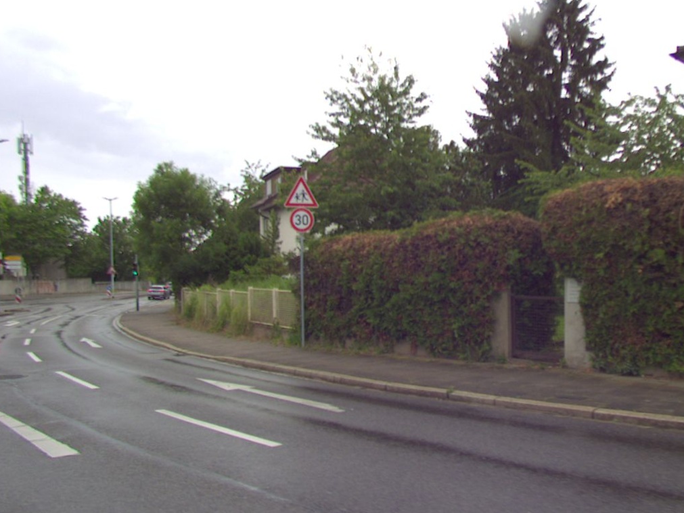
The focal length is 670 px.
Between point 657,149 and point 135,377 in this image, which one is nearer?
point 135,377

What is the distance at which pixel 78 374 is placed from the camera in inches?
551

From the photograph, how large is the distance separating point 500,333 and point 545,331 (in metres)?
1.03

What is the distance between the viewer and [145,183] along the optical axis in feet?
129

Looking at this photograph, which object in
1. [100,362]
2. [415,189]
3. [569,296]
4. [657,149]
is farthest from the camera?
[657,149]

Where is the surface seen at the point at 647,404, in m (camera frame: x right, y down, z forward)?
(3.68, 1.73, 7.72)

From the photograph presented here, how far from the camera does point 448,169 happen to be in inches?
870

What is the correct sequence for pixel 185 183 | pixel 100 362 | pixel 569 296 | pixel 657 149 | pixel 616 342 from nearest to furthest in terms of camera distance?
pixel 616 342
pixel 569 296
pixel 100 362
pixel 657 149
pixel 185 183

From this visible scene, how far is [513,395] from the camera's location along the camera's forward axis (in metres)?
8.93

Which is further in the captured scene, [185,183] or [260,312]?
[185,183]

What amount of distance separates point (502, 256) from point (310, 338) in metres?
7.26

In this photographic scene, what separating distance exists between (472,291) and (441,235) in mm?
1164

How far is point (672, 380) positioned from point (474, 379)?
116 inches

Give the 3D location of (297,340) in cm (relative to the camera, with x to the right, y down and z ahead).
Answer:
(-108, 204, 1704)

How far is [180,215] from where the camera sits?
39728mm

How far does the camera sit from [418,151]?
1954 cm

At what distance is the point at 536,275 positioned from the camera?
1166 cm

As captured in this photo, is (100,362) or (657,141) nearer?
(100,362)

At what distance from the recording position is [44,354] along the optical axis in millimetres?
19166

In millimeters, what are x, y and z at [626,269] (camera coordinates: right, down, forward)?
(4138, 181, 9425)

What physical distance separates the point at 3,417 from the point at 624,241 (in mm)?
8719

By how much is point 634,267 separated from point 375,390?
14.3ft

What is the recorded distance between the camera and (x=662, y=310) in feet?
29.9
